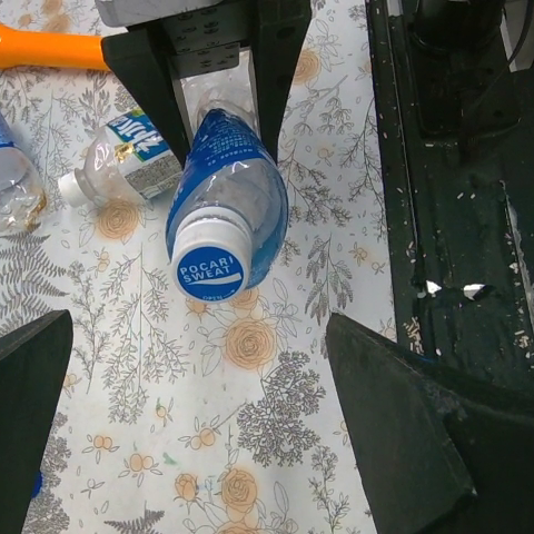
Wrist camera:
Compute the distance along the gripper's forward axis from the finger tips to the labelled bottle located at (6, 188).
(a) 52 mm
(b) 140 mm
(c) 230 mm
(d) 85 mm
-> c
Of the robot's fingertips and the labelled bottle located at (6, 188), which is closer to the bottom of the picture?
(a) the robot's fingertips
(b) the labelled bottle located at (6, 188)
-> a
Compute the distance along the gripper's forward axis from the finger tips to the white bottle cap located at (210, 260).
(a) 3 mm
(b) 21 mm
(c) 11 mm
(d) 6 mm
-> b
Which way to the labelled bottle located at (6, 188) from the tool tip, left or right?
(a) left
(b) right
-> a
